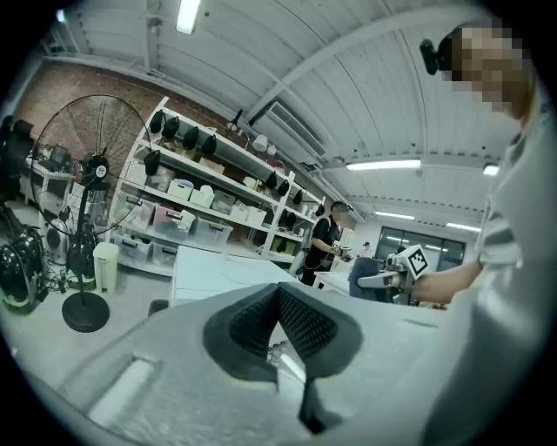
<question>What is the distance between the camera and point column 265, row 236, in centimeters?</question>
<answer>It's 255.1 centimeters away.</answer>
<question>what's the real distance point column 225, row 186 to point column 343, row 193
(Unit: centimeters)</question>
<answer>approx 386.2 centimeters</answer>
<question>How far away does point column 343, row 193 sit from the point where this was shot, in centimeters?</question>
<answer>Looks like 421.1 centimeters.</answer>
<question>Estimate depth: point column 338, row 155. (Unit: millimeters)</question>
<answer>Around 2442 millimeters.</answer>
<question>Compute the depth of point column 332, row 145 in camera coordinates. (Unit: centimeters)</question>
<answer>219.9 centimeters from the camera.</answer>
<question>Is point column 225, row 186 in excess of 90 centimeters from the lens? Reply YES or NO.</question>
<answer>YES.</answer>
